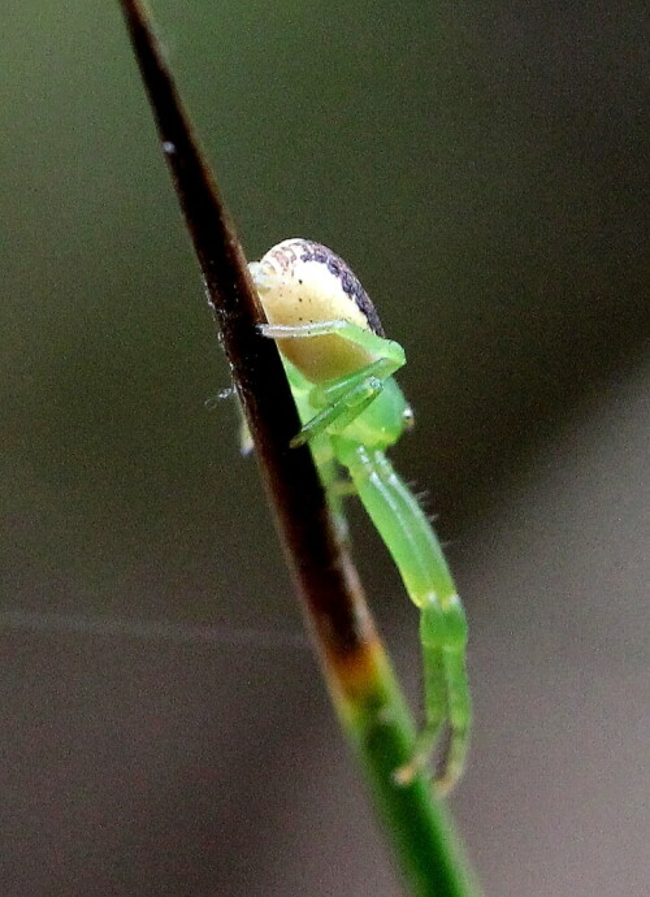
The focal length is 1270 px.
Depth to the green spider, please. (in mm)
29 millimeters or so.
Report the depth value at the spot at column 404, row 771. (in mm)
The spot at column 404, row 771 sits about 17 millimeters away.
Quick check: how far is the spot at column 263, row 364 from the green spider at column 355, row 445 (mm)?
Best guess: 11 millimeters.
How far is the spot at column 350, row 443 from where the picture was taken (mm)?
Somewhere near 29 millimeters.
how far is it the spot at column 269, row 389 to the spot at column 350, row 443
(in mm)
It comes to 11 millimeters.
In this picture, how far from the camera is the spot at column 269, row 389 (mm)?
I'd say 18 millimeters.
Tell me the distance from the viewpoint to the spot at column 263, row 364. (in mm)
I'd estimate 18 millimeters.
